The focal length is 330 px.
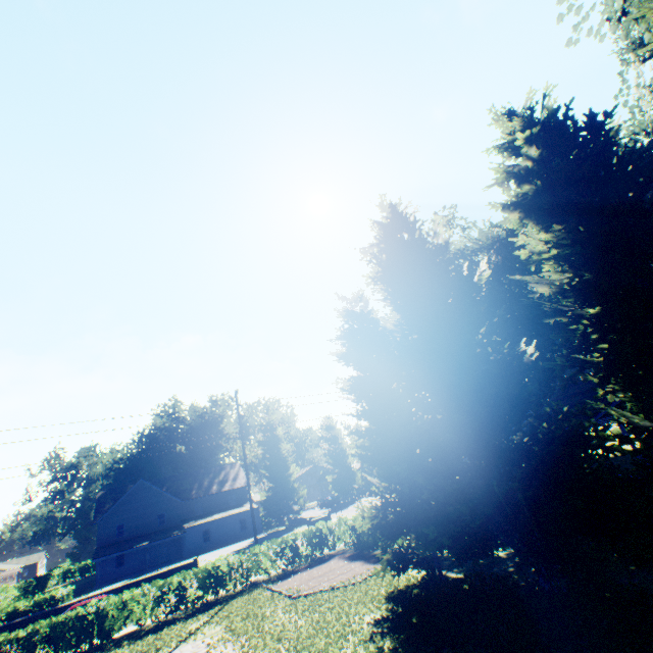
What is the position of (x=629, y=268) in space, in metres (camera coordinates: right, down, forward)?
(6.44, -1.23, 6.95)

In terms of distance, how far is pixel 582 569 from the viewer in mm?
7156

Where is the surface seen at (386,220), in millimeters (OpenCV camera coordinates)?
(2645, -4680, 14469)

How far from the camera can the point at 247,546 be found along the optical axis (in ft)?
120

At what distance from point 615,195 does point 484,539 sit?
8420mm

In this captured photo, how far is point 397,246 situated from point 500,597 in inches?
476

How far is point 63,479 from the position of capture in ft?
249

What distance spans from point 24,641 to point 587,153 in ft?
88.2

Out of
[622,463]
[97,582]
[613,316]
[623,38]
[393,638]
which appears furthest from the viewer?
[97,582]

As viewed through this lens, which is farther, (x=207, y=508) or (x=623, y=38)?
(x=207, y=508)

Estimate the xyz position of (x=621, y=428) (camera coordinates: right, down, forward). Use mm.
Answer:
(19196, 6598, 21219)

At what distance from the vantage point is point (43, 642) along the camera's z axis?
14133 mm

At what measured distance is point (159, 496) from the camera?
4800 cm

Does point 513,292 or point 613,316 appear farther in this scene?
point 513,292

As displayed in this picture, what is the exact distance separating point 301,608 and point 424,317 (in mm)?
12289

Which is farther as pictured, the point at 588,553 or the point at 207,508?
the point at 207,508

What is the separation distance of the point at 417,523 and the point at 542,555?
482 cm

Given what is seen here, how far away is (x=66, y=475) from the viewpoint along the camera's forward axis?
76.6 meters

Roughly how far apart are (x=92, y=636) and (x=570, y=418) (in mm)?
22081

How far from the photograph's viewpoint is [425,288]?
11.1 metres

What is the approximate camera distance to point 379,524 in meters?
12.1

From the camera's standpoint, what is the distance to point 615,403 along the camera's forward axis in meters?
14.6

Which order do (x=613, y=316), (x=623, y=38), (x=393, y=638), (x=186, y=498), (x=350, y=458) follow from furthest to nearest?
(x=350, y=458)
(x=186, y=498)
(x=623, y=38)
(x=393, y=638)
(x=613, y=316)
